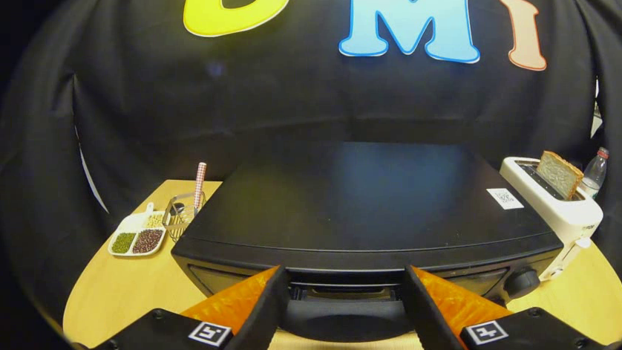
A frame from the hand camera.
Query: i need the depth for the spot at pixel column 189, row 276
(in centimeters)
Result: 16.4 centimeters
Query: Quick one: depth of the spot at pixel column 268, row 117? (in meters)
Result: 0.513 meters
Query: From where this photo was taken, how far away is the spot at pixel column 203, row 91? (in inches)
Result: 18.8 inches
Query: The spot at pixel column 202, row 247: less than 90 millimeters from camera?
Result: no
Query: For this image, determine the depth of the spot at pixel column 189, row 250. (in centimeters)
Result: 15.3 centimeters
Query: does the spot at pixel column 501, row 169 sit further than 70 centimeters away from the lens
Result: no
